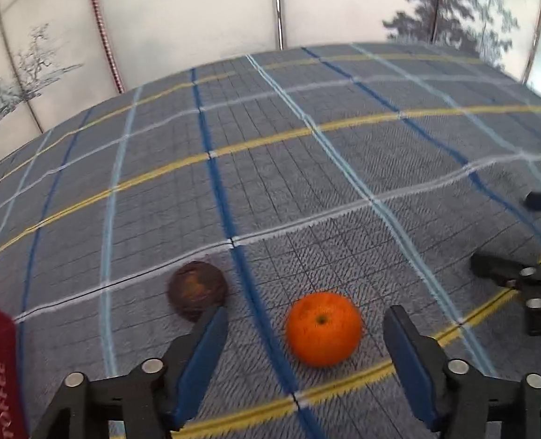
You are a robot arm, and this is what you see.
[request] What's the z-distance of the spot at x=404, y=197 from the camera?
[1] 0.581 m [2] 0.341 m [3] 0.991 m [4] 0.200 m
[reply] [4]
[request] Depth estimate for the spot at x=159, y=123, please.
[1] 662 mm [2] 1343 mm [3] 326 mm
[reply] [3]
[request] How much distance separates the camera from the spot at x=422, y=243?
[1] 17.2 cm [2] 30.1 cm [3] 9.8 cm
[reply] [1]
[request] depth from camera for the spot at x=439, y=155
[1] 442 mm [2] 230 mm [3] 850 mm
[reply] [2]
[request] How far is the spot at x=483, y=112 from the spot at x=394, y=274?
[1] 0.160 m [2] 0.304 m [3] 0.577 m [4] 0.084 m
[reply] [2]
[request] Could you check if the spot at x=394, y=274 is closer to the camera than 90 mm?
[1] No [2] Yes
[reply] [1]
